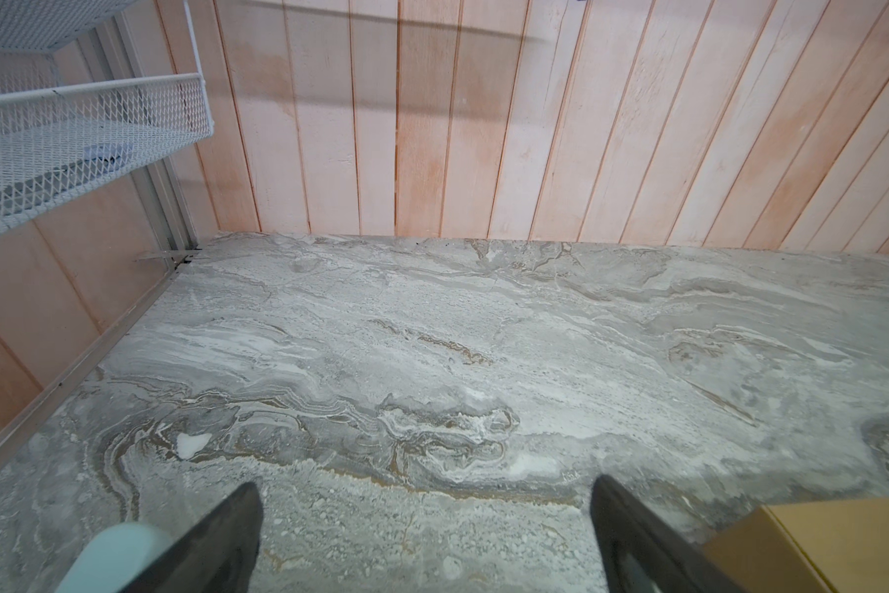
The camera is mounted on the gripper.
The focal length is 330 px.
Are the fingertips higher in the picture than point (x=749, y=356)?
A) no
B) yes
A
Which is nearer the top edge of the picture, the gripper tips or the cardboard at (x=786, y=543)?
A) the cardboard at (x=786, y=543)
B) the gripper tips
B
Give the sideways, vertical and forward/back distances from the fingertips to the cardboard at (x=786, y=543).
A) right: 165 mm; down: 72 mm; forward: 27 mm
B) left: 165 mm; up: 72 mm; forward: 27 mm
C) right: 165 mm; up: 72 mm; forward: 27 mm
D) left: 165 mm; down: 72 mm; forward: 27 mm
A
